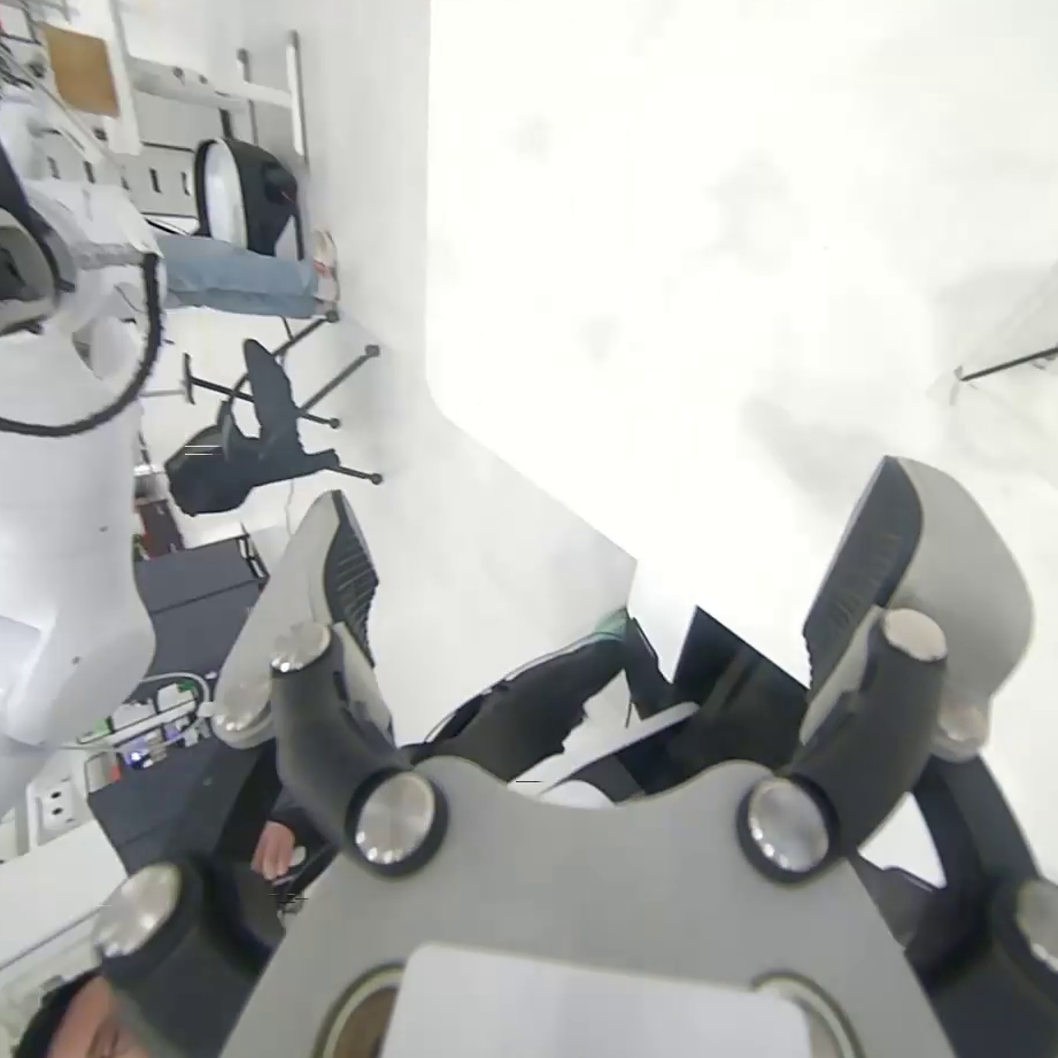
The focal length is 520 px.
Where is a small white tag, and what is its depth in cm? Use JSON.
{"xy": [484, 1026], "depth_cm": 4.6}
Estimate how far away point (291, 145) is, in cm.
232.3
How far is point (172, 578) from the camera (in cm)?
359.0
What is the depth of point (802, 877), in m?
0.055
